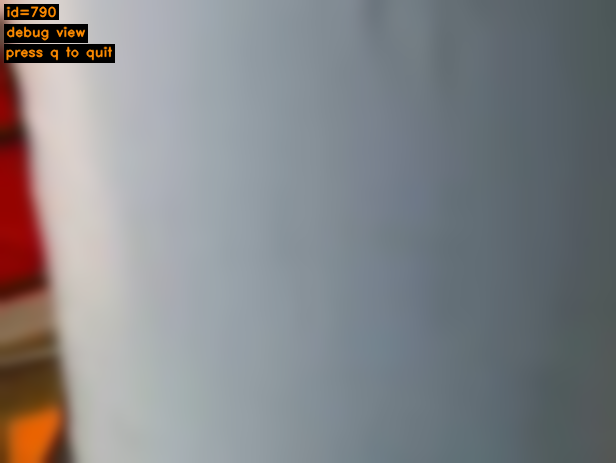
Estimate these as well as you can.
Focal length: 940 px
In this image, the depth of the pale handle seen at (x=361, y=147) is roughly 46 millimeters.
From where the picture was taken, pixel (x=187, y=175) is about 49 millimeters away.
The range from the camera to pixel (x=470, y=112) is 45 millimeters.
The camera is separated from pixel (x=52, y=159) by 56 millimeters.
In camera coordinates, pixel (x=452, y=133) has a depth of 45 millimeters.
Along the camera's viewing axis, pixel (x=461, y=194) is 47 millimeters out.
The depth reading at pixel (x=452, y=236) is 48 millimeters.
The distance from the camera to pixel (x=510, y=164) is 46 millimeters.
